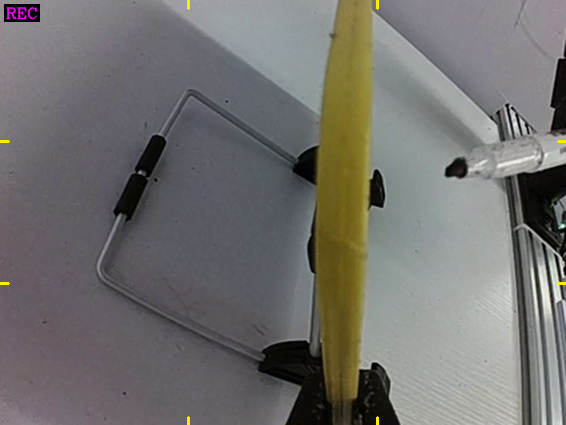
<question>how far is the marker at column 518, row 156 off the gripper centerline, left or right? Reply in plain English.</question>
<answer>Just about 4 centimetres to the right.</answer>
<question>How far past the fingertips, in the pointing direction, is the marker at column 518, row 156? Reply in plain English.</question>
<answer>3 centimetres in the pointing direction.</answer>
